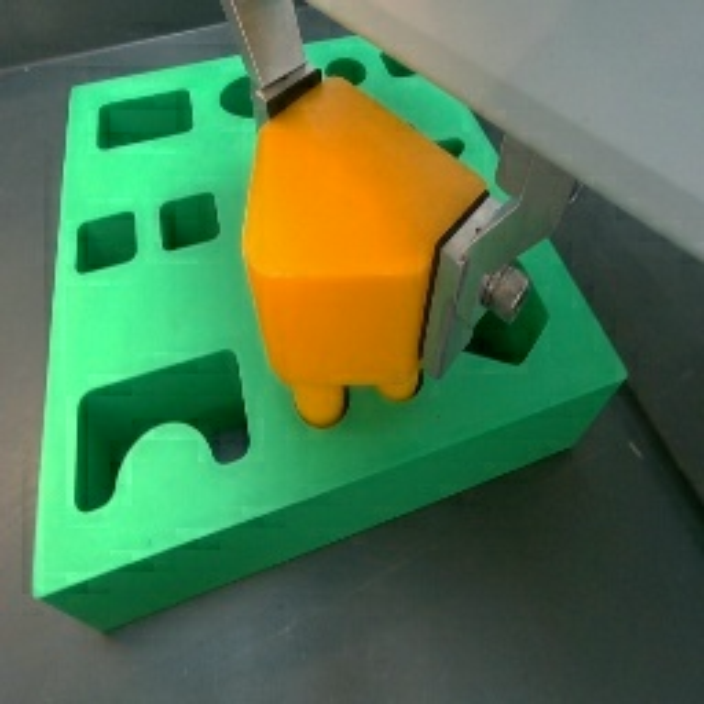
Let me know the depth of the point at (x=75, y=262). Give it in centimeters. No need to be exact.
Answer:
20 centimetres
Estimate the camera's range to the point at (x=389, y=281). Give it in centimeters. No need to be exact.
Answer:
11 centimetres
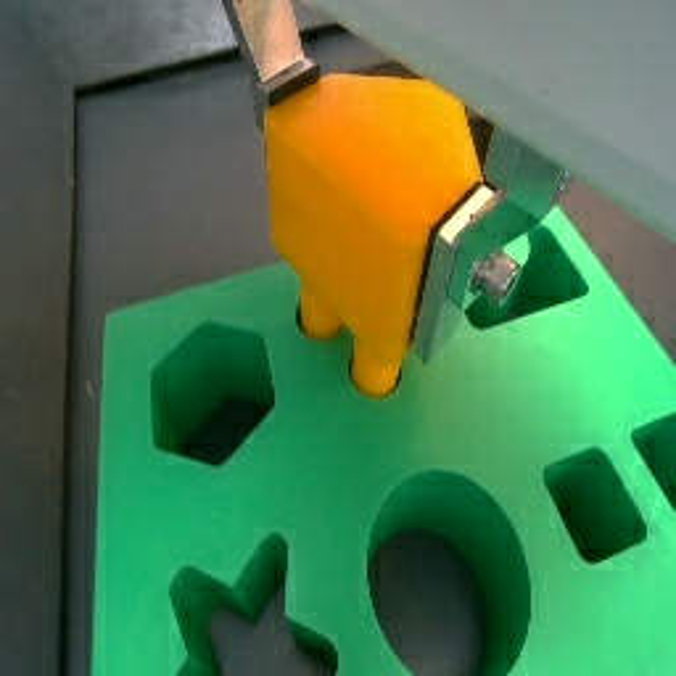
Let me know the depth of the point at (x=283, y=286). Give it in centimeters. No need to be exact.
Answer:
19 centimetres
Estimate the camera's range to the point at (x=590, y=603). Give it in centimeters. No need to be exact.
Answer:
13 centimetres
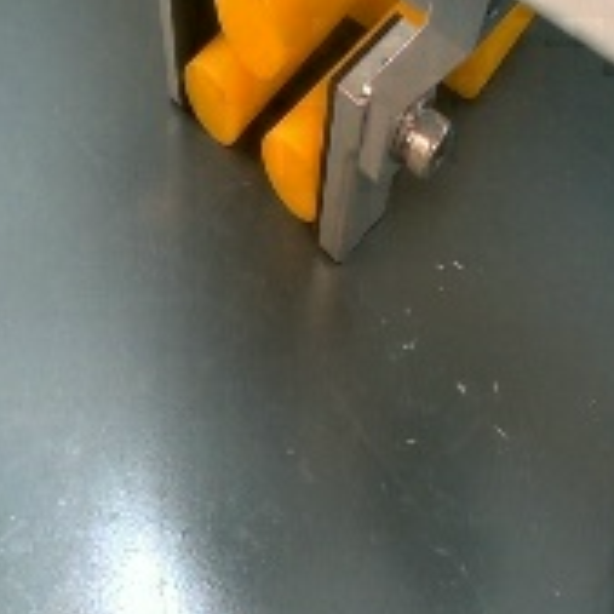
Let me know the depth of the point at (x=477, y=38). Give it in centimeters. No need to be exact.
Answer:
10 centimetres
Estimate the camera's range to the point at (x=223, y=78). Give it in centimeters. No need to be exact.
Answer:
14 centimetres
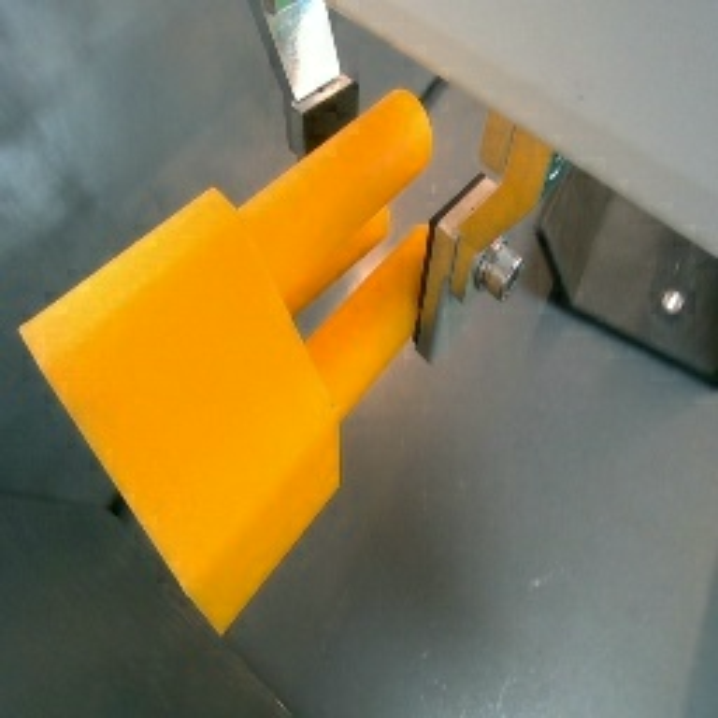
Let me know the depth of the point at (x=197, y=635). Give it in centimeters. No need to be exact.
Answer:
17 centimetres
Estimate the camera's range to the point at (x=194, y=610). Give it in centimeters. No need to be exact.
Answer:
18 centimetres
